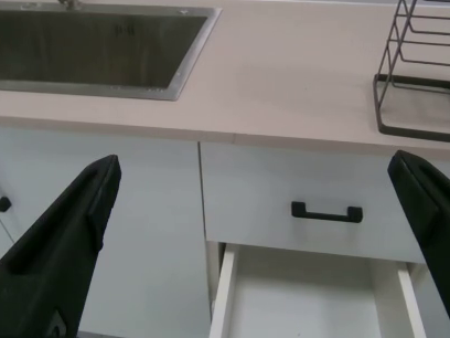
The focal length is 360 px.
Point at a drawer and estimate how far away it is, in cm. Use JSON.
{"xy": [314, 308], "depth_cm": 69.7}
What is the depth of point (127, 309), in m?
0.779
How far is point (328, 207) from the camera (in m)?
0.520
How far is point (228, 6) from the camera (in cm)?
83.0
